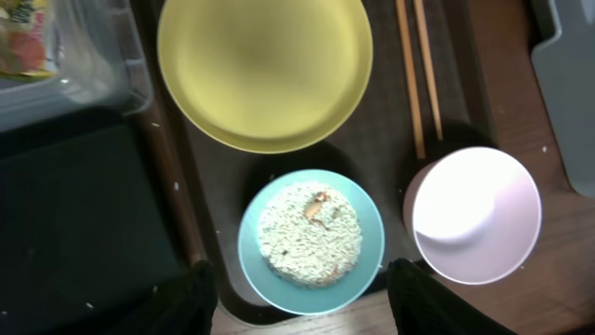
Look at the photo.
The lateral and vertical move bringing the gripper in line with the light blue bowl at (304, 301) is 0 inches to the right and 6 inches down.
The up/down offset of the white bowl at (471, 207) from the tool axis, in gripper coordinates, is 4 inches down.
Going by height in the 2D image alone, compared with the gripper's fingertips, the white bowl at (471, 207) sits higher.
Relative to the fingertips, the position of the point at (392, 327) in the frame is lower.
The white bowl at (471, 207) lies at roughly 12 inches from the camera.
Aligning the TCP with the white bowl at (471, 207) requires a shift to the right.
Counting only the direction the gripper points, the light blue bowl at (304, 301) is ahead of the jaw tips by 4 inches.
